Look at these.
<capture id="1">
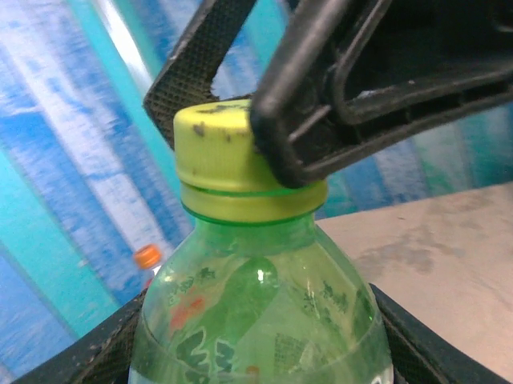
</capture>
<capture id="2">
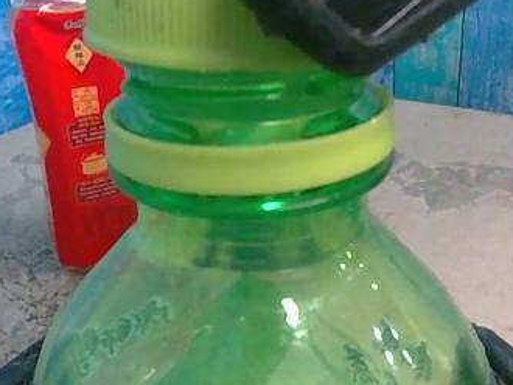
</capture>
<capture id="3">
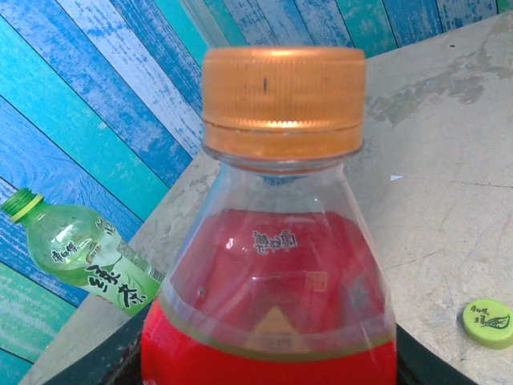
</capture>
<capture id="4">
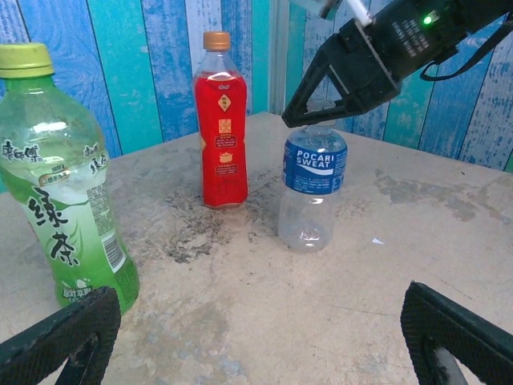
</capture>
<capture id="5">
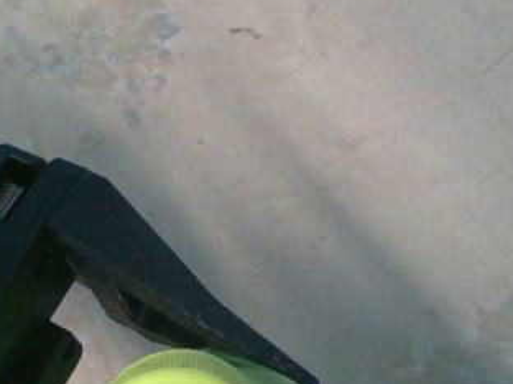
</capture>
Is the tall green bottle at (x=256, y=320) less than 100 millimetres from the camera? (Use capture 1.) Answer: Yes.
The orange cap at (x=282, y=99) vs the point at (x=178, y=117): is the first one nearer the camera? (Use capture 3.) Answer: Yes.
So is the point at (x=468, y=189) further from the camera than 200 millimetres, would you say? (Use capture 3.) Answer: Yes.
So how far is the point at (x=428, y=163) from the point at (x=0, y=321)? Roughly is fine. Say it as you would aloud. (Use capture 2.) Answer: Three hundred sixty-three millimetres.
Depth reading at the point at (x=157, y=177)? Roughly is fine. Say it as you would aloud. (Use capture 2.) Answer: Sixty-six millimetres.
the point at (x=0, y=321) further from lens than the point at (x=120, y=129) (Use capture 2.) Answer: Yes.
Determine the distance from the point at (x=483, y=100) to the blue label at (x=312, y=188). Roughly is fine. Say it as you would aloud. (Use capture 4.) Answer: Four hundred eighty-five millimetres.
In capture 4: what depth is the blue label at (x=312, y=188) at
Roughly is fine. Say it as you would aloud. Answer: Three hundred fourteen millimetres.
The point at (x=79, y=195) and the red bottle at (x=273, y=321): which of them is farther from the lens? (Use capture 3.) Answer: The point at (x=79, y=195).
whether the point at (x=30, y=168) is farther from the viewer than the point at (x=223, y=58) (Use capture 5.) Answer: No.
